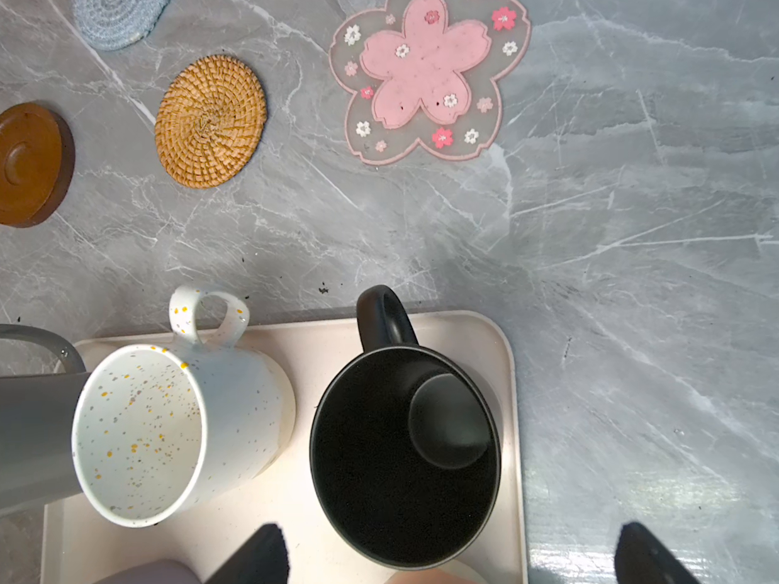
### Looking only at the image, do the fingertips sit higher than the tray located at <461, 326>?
no

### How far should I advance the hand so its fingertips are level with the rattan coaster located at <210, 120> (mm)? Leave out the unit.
320

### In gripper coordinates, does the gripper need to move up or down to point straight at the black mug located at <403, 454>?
down

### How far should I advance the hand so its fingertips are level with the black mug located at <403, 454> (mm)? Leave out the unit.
136

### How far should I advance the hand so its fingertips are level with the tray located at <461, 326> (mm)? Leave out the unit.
184

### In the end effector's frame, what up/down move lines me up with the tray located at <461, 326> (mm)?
53 down

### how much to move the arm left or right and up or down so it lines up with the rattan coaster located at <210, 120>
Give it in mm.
194 to the left / 56 up

